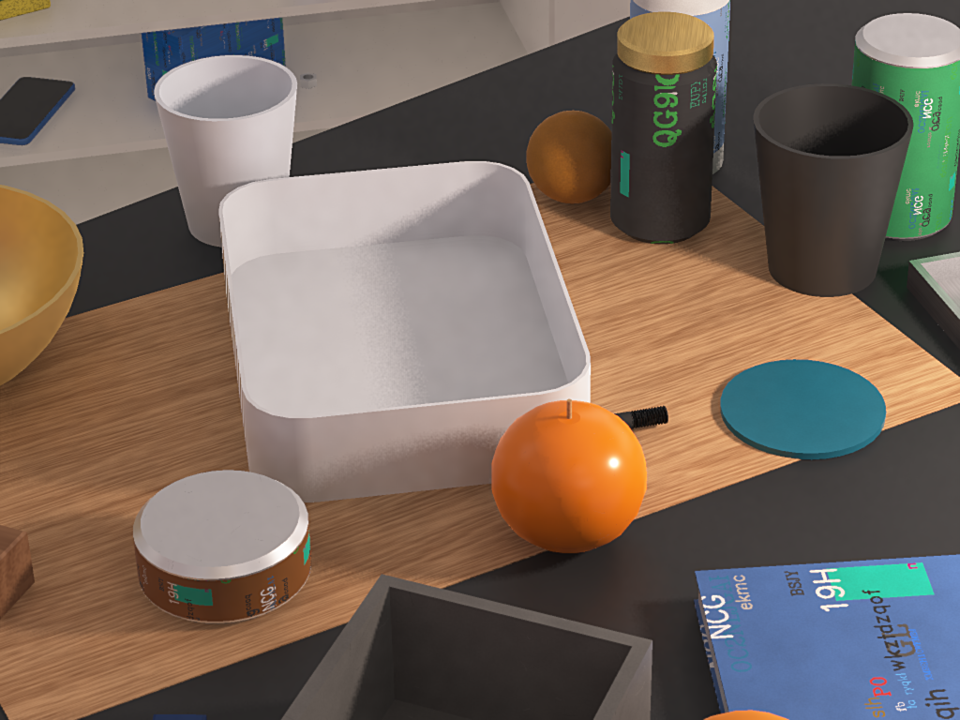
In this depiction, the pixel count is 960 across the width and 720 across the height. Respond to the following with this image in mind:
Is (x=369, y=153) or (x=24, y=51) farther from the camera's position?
(x=24, y=51)

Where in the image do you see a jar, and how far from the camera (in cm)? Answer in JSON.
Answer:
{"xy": [663, 127], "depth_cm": 138.9}

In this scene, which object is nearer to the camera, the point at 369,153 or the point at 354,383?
the point at 354,383

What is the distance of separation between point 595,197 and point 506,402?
28.8 cm

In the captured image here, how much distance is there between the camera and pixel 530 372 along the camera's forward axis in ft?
4.340

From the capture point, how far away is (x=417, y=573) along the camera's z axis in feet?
3.883

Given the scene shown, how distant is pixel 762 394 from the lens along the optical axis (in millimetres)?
1300

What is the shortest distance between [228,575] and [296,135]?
1.931 metres

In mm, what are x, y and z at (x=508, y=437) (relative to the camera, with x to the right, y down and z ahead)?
(14, 38, 1176)

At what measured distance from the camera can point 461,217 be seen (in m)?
1.438

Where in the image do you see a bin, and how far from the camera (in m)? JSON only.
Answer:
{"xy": [393, 324], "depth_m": 1.365}

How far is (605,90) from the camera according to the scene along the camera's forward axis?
1.608 m

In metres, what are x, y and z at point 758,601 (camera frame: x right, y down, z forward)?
(0.131, 0.114, 1.133)

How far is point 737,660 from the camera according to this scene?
1.098 meters

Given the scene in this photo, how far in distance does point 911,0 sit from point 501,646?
2.676 ft

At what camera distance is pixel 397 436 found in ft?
3.996

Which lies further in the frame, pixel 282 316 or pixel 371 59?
pixel 371 59

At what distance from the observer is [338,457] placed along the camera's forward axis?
4.001 ft

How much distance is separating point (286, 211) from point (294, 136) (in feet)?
5.313
